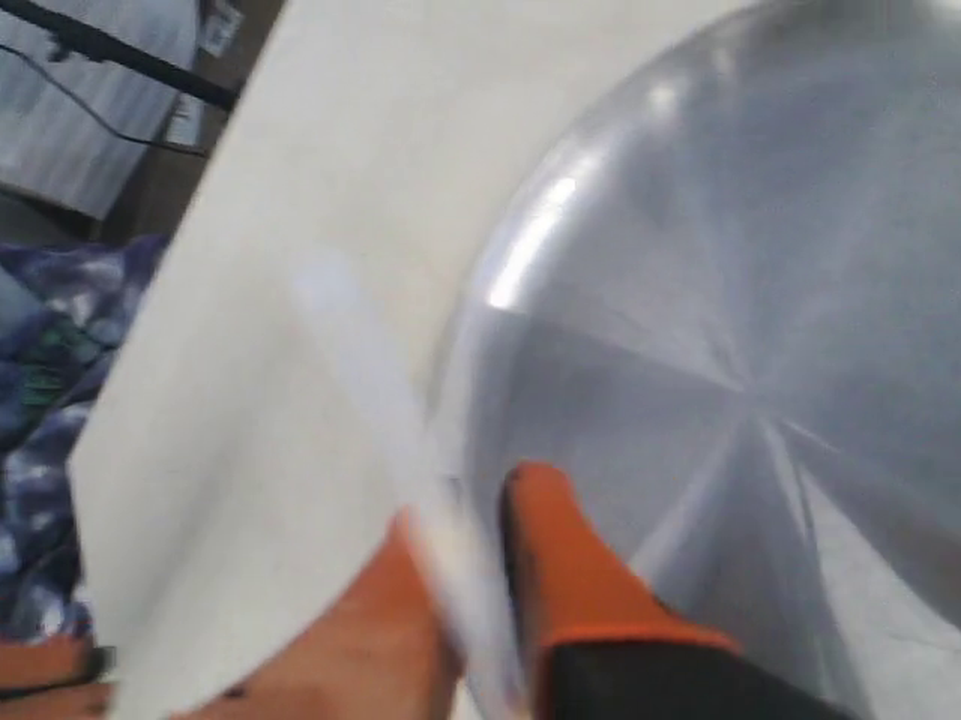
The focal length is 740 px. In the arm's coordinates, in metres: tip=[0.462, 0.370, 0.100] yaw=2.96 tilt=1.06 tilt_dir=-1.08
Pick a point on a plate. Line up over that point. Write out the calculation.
Plate: pixel (706, 270)
Going straight down, the gripper lands at: (796, 577)
Error right in the image ≈ -0.015 m
Error up in the image ≈ 0.094 m
Image right, in the arm's axes = (cos(yaw), sin(yaw)) = (cos(2.96), sin(2.96)) = (-0.984, 0.181)
Image up, in the arm's axes = (-sin(yaw), cos(yaw)) = (-0.181, -0.984)
Move = error right * image right + error up * image up = -0.015 * (-0.984, 0.181) + 0.094 * (-0.181, -0.984) = (-0.002, -0.095) m
Target = tip + move = (0.462, 0.370) + (-0.002, -0.095) = (0.460, 0.275) m
Length of the move = sqrt((-0.002)^2 + (-0.095)^2) = 0.095 m
Lined up before the move (within 0.02 m)? 0.095 >= 0.02, so no
